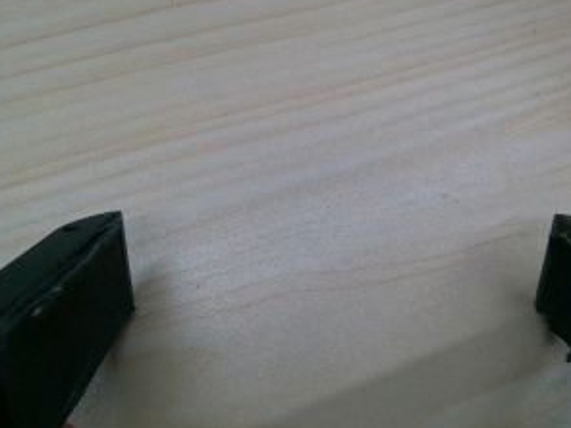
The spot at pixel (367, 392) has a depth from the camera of 9.1 cm.
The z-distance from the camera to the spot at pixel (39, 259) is 6.9 cm.
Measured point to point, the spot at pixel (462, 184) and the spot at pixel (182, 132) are 8.0 cm apart.
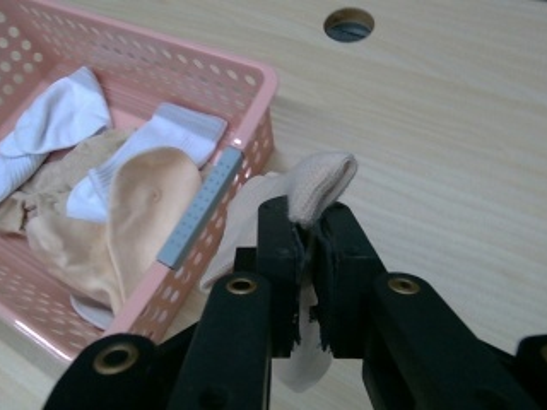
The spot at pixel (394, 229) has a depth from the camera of 27.4 cm.
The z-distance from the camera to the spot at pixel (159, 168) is 27.3 cm.
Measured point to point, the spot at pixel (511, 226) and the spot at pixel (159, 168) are 25.7 cm apart.
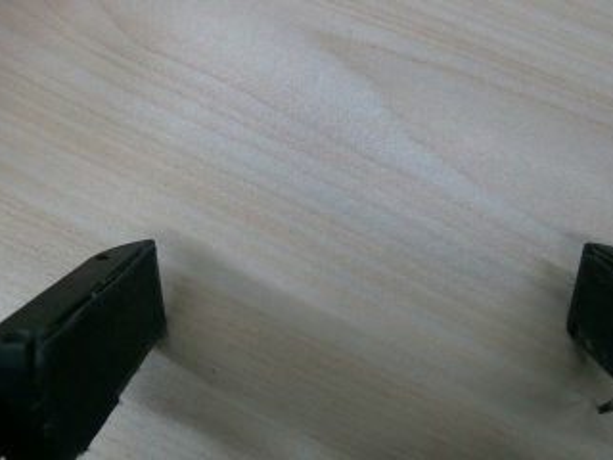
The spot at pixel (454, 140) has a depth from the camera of 10.2 cm.
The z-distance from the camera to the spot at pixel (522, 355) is 9.5 cm.
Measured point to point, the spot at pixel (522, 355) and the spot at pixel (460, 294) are 2.0 cm apart.
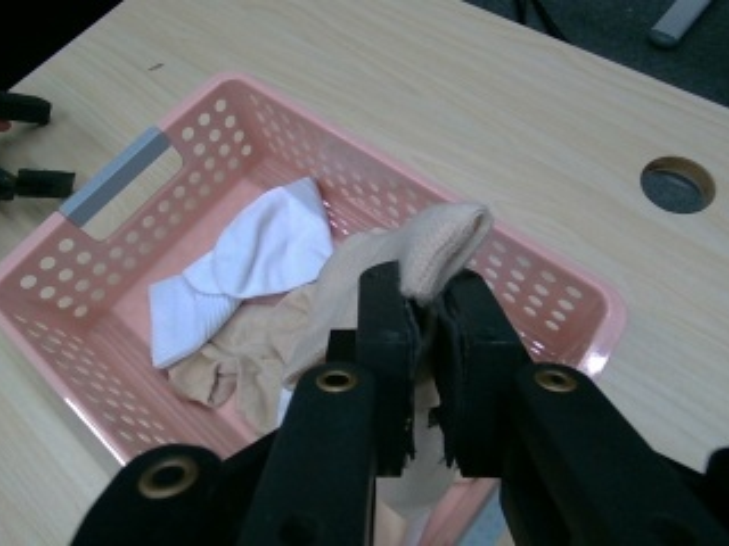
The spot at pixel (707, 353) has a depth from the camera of 29.5 cm.
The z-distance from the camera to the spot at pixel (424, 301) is 10.3 cm.
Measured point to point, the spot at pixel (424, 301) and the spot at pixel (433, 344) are 0.9 cm apart.
